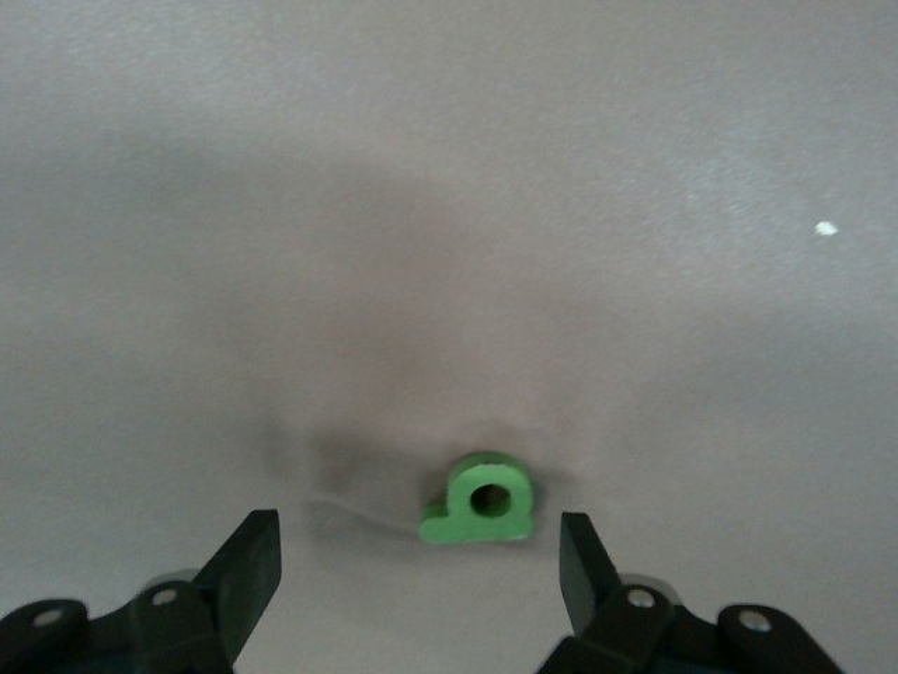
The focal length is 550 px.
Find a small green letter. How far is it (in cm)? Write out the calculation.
Pixel: (481, 500)
Opposite edges: (476, 454), (476, 541)
Size in the image = 541 − 454 = 87 px
Physical size ≈ 2.5 cm
Depth = focal length × physical size ÷ size in the image = 550 × 2.5 ÷ 87 = 15.8 cm
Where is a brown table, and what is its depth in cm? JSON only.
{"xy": [449, 169], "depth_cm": 13.7}
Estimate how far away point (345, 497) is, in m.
0.16
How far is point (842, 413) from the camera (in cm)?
15.0
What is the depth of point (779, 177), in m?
0.14
